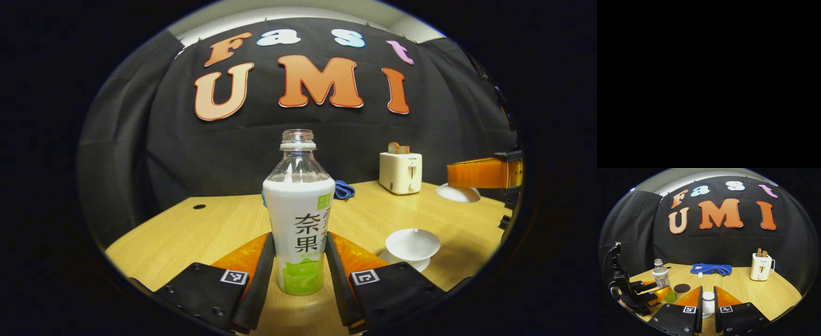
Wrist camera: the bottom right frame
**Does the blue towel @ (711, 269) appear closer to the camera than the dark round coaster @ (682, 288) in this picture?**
no

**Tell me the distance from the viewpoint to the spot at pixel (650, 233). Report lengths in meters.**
0.75 meters

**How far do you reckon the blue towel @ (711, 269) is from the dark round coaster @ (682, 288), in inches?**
10 inches

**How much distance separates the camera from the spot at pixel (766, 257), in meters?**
0.30 meters

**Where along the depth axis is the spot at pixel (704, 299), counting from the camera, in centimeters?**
10 centimeters

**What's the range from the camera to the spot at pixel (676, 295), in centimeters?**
25 centimeters

